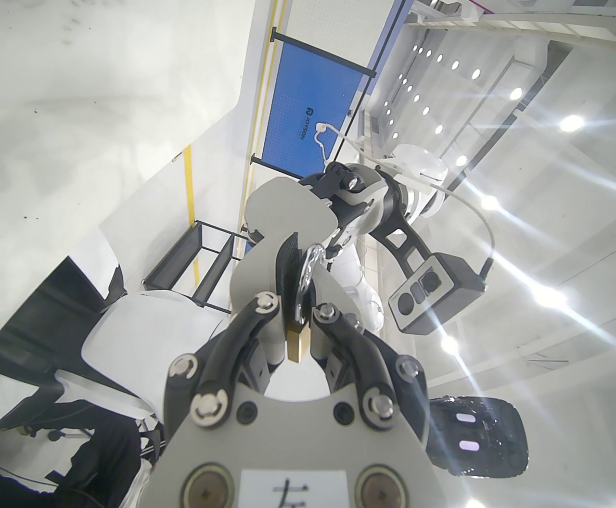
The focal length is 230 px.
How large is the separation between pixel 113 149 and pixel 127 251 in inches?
58.65

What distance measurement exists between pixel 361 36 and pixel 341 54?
9.41 inches

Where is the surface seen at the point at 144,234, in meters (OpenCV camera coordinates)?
(-1.073, -0.133, 1.559)

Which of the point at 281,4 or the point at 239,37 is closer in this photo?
the point at 239,37

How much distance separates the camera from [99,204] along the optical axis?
275mm

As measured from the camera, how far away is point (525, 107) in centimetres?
566.6

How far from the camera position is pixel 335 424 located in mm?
58

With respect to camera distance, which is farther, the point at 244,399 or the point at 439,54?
the point at 439,54

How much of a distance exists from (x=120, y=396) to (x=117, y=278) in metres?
0.64

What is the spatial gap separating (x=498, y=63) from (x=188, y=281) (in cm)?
981.4

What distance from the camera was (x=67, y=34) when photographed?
0.15 m

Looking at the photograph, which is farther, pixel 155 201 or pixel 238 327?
pixel 155 201

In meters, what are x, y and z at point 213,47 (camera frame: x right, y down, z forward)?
(-0.145, -0.346, 0.367)

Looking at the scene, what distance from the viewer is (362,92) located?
2.53 metres

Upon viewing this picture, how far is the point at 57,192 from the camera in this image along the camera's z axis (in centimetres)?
21.1

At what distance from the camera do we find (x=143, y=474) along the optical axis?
3.375 ft

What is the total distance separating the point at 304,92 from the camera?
8.645 ft

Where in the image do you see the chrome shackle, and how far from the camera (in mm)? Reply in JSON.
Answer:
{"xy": [309, 273], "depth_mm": 119}
